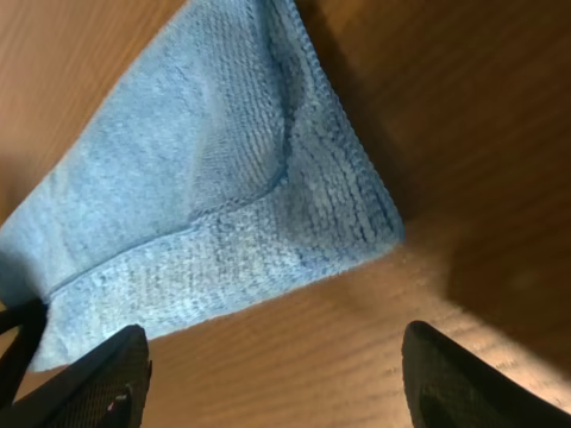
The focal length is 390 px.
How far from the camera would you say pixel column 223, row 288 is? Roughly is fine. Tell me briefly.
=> Approximately 14 cm.
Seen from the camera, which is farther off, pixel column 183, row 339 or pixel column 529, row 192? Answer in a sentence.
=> Pixel column 183, row 339 is the more distant one.
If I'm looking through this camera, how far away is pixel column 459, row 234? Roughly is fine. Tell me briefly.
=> 10 cm, roughly.
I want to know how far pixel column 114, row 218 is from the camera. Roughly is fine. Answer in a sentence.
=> That's 18 cm.
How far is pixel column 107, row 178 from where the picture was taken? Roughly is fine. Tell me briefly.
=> Maybe 18 cm.
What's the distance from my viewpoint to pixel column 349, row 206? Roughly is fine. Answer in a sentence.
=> I'd estimate 11 cm.
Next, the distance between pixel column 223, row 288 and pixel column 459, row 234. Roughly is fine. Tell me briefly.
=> ~8 cm
